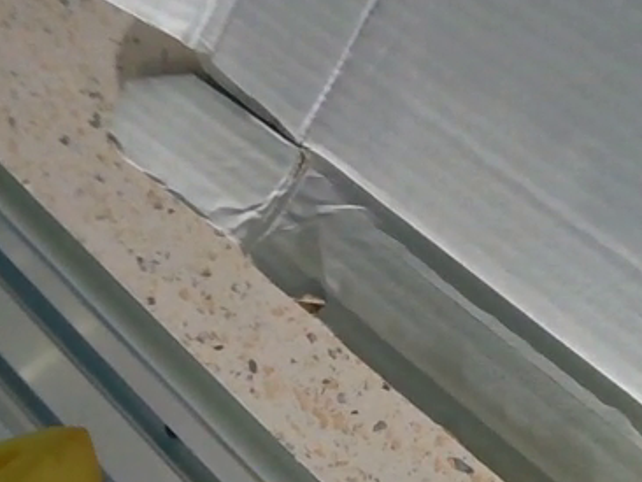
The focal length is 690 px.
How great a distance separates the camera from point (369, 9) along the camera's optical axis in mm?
135

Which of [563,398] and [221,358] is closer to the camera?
[563,398]

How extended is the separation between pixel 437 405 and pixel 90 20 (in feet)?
0.41

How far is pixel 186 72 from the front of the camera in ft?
0.53

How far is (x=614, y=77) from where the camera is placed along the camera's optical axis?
0.12m

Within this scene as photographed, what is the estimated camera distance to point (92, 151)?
180 mm

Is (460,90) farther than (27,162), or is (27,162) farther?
(27,162)

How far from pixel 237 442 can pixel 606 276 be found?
0.10 m

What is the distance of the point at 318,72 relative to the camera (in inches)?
5.64

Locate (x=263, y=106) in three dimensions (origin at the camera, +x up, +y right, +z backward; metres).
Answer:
(0.030, -0.012, -0.152)

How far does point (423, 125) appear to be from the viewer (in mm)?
134

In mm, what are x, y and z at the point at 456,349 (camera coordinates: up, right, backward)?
(-22, 28, -141)

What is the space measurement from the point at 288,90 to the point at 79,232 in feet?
0.25

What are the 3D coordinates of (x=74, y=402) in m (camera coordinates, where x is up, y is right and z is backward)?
(-0.046, -0.070, -0.204)

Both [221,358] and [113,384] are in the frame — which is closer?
[221,358]

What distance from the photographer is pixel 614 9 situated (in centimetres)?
11.2

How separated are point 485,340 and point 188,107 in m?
0.09

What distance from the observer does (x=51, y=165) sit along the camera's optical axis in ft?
0.62

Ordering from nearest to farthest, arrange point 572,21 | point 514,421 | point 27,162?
point 572,21 < point 514,421 < point 27,162

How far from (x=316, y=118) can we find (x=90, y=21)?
0.07 m

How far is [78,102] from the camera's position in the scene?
179 mm

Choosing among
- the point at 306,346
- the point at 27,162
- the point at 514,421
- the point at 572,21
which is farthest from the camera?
the point at 27,162
